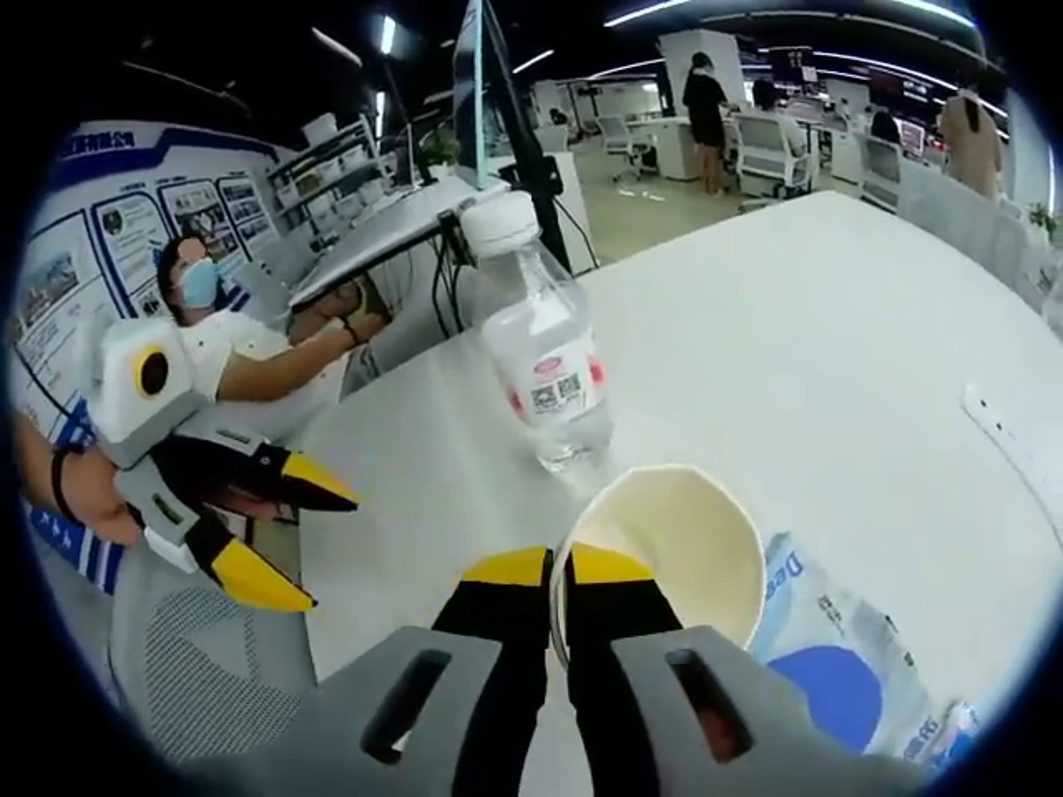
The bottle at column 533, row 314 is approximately 5.0cm in width.
